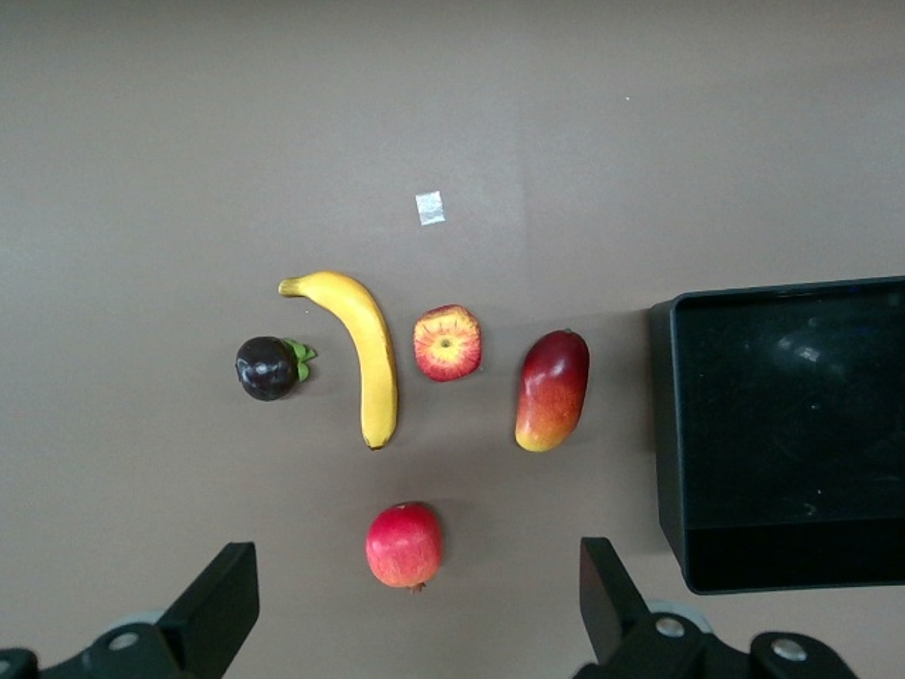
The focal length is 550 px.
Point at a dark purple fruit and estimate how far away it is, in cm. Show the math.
Location: (272, 367)
Opposite edges: (236, 354), (301, 380)
Size in the image = sqrt((301 - 236)**2 + (380 - 354)**2) = 70 px
Physical size ~ 6.4 cm
Depth = focal length * physical size / size in the image = 550 * 6.4 / 70 = 50.3 cm
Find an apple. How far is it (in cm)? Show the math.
Location: (447, 331)
Opposite edges: (444, 306), (450, 379)
Size in the image = sqrt((450 - 444)**2 + (379 - 306)**2) = 73 px
Physical size ~ 6.7 cm
Depth = focal length * physical size / size in the image = 550 * 6.7 / 73 = 50.5 cm
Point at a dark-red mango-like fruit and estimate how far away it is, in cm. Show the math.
Location: (557, 361)
Opposite edges: (545, 450), (560, 329)
Size in the image = sqrt((560 - 545)**2 + (450 - 329)**2) = 122 px
Physical size ~ 11.6 cm
Depth = focal length * physical size / size in the image = 550 * 11.6 / 122 = 52.3 cm
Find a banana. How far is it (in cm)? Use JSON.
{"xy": [331, 290], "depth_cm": 52.1}
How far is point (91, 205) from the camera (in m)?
0.541
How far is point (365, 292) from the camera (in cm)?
53.1
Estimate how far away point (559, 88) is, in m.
0.522
